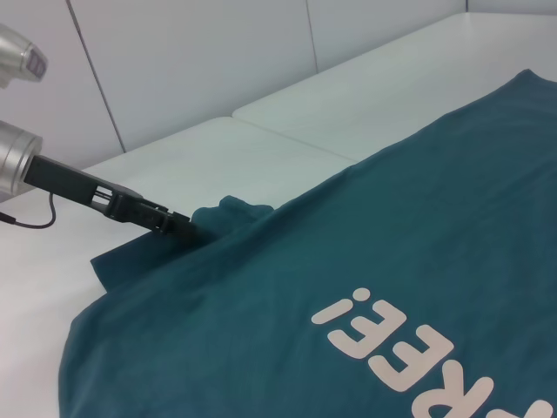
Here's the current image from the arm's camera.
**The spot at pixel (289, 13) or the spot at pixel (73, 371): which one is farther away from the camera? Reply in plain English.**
the spot at pixel (289, 13)

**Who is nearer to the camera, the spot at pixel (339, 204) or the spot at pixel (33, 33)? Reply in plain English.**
Should be the spot at pixel (339, 204).

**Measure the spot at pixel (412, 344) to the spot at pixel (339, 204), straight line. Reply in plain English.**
It comes to 21.5cm.

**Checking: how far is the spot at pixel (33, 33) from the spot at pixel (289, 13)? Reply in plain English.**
Approximately 42.9cm.

